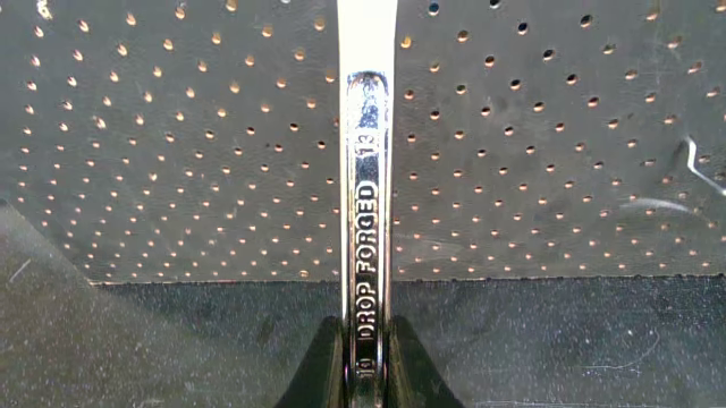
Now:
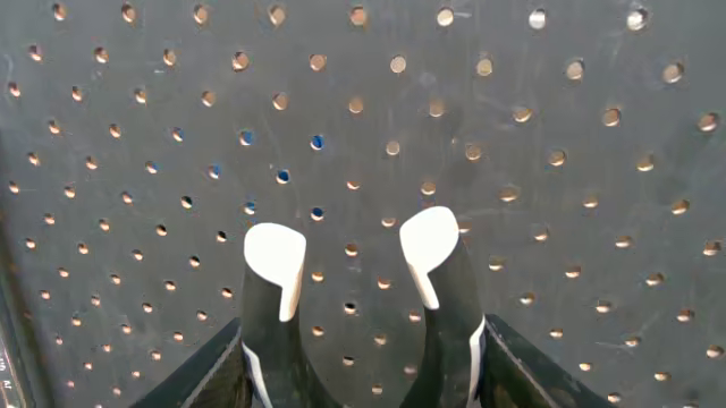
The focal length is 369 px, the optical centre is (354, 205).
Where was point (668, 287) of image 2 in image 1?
out of view
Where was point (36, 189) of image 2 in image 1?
out of view
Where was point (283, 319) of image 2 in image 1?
moved
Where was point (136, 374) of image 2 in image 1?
[478, 158]
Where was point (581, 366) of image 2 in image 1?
out of view
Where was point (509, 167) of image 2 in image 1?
out of view
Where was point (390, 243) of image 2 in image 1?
out of view
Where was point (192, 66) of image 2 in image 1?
out of view
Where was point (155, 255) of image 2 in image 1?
[541, 28]
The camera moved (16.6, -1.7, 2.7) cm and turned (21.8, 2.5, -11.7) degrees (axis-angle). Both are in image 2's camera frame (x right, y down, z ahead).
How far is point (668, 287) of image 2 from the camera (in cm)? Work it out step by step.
Match in image 1: out of view, so can't triangulate
Depth: about 12.3 cm
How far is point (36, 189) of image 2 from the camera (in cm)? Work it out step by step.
Match in image 1: out of view, so can't triangulate
Depth: about 15.1 cm
